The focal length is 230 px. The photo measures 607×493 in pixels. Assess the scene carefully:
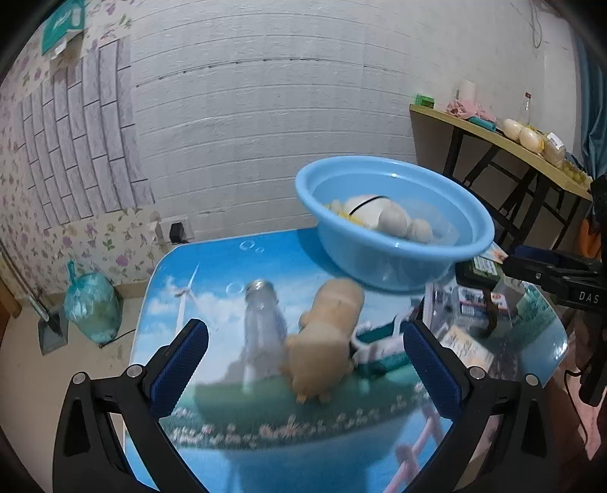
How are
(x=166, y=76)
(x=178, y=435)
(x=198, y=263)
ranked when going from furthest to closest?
(x=166, y=76), (x=198, y=263), (x=178, y=435)

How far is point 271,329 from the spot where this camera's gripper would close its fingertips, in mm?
67

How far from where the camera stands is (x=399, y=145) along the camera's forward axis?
729 mm

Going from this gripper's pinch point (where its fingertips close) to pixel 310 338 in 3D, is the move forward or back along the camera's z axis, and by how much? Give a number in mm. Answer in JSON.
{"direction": "forward", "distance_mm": 32}

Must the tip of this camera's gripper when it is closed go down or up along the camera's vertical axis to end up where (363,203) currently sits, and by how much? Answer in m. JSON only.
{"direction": "up", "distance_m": 0.084}

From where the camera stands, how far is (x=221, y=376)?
177 millimetres

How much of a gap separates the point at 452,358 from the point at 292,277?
219 millimetres

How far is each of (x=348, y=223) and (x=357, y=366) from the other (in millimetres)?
123

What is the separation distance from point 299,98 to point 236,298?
59.3 cm

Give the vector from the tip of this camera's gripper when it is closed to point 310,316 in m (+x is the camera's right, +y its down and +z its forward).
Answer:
(0.005, 0.017, 0.060)

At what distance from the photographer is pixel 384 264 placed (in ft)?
0.71

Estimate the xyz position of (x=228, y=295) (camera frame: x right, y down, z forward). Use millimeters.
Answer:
(-86, 47, 250)

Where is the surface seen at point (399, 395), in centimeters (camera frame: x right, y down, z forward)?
(8.1, 12.2, 16.2)

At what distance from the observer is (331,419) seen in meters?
0.15

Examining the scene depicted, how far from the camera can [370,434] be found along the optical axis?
0.451 feet

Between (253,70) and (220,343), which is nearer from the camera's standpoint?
(220,343)

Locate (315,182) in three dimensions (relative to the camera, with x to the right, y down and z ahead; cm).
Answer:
(1.5, -9.6, 30.4)

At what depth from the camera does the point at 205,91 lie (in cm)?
48.3

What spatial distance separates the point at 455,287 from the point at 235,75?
2.242 ft

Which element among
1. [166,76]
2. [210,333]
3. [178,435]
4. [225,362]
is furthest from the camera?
[166,76]

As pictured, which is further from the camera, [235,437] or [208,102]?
[208,102]

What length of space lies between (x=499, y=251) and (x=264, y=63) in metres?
0.72

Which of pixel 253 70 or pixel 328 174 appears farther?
pixel 253 70

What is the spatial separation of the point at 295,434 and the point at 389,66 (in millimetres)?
872

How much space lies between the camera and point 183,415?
0.14 m

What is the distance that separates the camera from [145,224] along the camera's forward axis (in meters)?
0.69

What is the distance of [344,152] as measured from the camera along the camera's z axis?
711 mm
